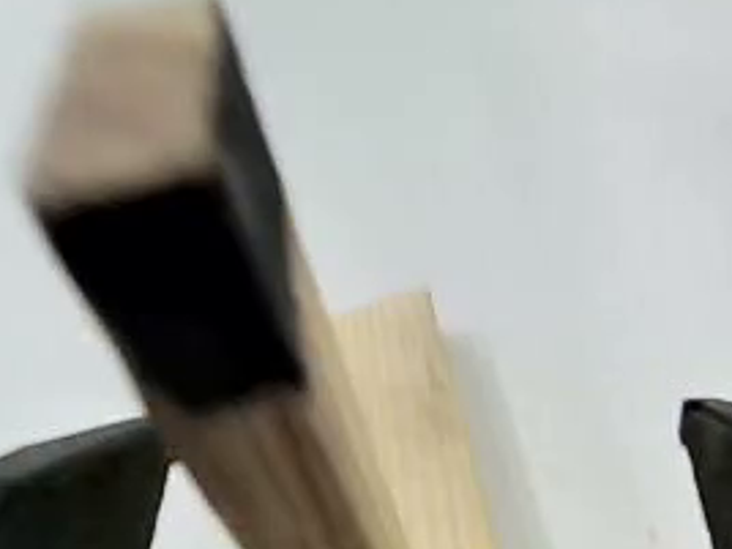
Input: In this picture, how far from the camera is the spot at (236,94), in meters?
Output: Looks like 0.060 m.
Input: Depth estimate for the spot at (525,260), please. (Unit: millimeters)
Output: Roughly 272 mm from the viewpoint.
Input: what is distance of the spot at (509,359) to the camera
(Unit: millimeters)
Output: It's about 237 mm away.
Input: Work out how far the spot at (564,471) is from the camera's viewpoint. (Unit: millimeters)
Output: Depth: 205 mm.
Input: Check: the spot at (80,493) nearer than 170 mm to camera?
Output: yes
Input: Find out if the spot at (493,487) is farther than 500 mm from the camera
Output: no
